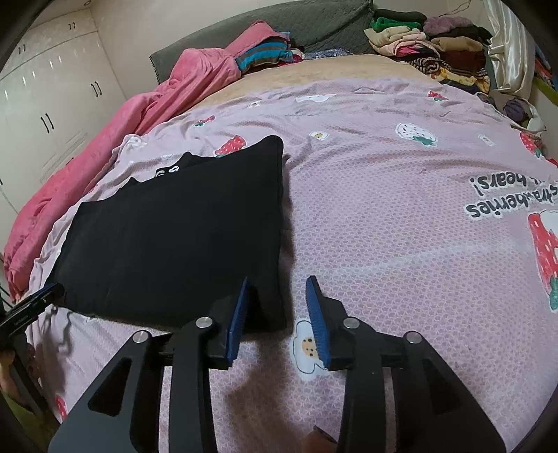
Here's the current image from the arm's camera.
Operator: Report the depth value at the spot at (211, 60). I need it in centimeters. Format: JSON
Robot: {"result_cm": 100.7}
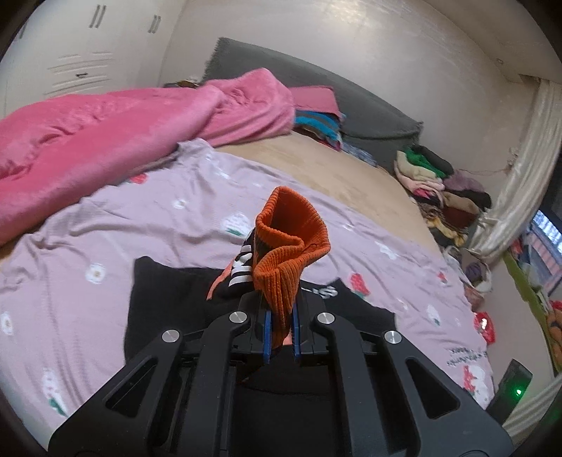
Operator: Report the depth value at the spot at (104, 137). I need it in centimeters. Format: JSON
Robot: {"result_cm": 35.8}
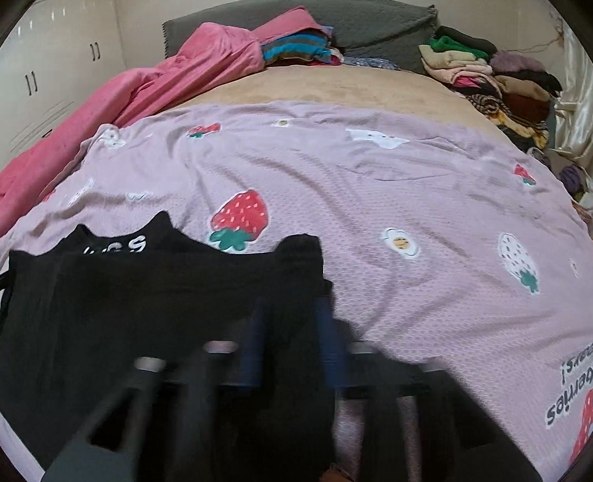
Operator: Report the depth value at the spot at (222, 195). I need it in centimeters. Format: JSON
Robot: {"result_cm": 22.6}
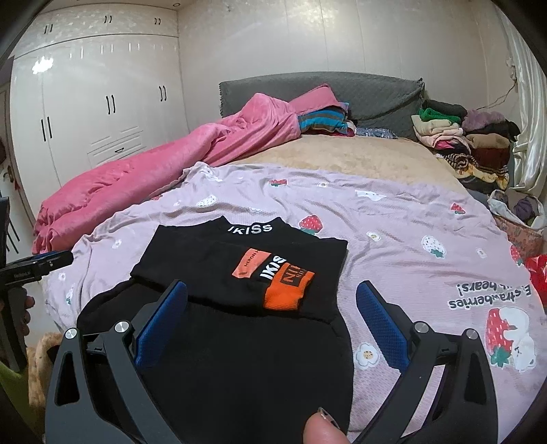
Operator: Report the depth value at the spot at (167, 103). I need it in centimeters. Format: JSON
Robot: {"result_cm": 215.9}
